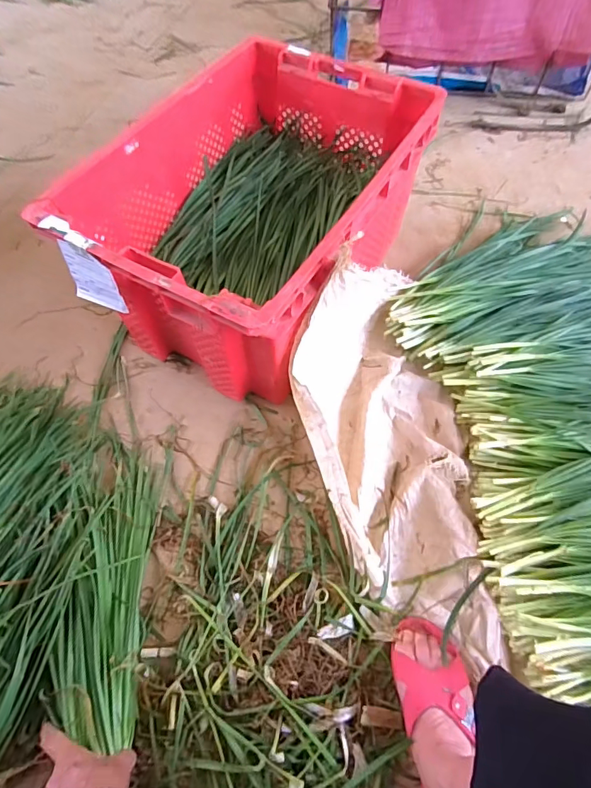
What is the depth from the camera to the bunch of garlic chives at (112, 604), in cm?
68.7
